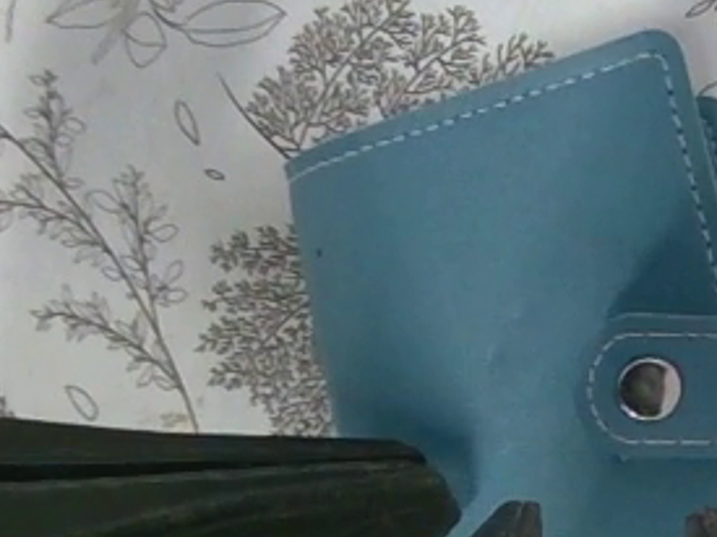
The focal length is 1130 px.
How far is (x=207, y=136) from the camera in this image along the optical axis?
0.744 ft

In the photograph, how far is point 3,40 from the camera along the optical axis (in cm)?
24.6

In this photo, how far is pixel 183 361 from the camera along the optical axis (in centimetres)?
22.9

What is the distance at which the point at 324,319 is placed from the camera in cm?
19.8

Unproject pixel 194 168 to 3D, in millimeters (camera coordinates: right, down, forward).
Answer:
(-29, -18, 228)

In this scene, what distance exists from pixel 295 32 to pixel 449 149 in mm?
49

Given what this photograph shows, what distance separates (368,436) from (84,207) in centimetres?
8.8

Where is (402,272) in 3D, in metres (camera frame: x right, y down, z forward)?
(0.008, 0.001, 0.189)

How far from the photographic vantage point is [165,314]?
9.08 inches

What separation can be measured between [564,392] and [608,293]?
0.017 m

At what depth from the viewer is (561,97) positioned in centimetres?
17.5

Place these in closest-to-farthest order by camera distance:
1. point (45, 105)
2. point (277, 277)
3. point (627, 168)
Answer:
point (627, 168)
point (277, 277)
point (45, 105)

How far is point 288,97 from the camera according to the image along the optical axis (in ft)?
0.721

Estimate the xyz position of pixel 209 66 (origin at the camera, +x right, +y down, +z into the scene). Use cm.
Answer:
(-2.6, -3.7, 22.7)

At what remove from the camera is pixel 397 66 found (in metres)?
0.211

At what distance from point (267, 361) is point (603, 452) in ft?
0.242

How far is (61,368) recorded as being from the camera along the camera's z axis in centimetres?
24.1

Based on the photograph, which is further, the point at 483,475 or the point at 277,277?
the point at 277,277

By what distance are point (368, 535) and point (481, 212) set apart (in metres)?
0.054

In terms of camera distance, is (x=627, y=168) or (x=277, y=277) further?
(x=277, y=277)

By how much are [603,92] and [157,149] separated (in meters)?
0.095

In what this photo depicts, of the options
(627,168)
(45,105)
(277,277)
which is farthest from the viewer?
(45,105)
